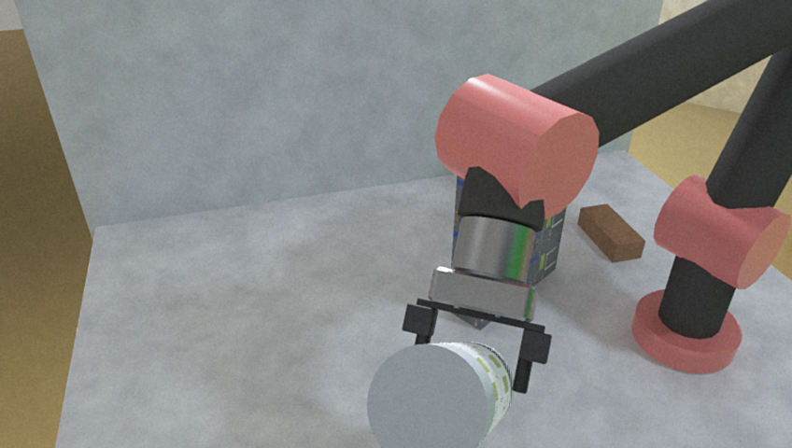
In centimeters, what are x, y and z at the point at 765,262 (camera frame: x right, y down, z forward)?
(41.7, 4.4, 71.0)

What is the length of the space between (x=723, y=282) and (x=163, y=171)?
0.82 m

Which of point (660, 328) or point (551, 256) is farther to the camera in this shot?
point (551, 256)

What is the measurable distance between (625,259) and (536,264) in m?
0.17

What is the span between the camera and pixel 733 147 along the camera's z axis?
685 millimetres

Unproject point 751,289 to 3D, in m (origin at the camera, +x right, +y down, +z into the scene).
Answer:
(0.510, 0.094, 0.903)

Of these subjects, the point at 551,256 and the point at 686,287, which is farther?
the point at 551,256

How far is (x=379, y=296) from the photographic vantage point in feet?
2.92

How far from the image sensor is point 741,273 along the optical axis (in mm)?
674

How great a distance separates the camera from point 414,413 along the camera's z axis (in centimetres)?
38.8

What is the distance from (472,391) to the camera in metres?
0.38

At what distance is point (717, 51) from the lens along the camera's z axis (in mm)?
553

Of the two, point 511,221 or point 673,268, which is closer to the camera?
point 511,221

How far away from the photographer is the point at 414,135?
3.637 ft

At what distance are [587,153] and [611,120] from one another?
3.5 centimetres

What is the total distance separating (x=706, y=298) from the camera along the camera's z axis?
2.413 feet

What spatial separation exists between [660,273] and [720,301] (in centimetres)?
19.8
